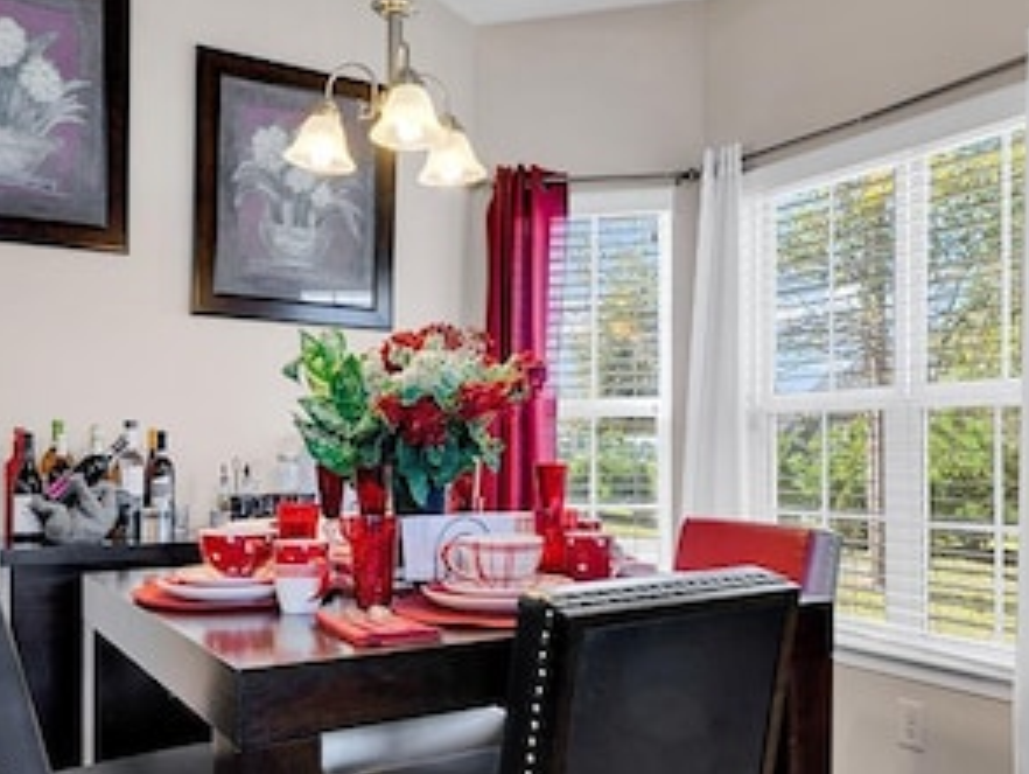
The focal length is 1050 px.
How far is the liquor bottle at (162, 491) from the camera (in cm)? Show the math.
Opposite edges: (159, 429), (159, 539)
Actual span ≈ 32.4 cm
Span in the image = 539 − 429 = 110 px
Distance from the camera = focal length × actual span ÷ span in the image = 1050 × 32.4 ÷ 110 = 309.3 cm
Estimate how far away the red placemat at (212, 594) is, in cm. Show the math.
Opposite edges: (130, 593), (275, 599)
Actual span ≈ 24.8 cm
Span in the image = √((275 − 130)² + (599 − 593)²) = 145 px
Distance from the camera = focal length × actual span ÷ span in the image = 1050 × 24.8 ÷ 145 = 179.6 cm
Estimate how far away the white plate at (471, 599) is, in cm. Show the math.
Opposite edges: (420, 590), (534, 588)
Actual span ≈ 18.9 cm
Span in the image = √((534 − 420)² + (590 − 588)²) = 114 px
Distance from the camera = focal length × actual span ÷ span in the image = 1050 × 18.9 ÷ 114 = 174.1 cm
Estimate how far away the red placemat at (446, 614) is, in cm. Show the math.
Opposite edges: (392, 608), (516, 618)
Actual span ≈ 20.1 cm
Span in the image = √((516 − 392)² + (618 − 608)²) = 124 px
Distance from the camera = focal length × actual span ÷ span in the image = 1050 × 20.1 ÷ 124 = 170.2 cm
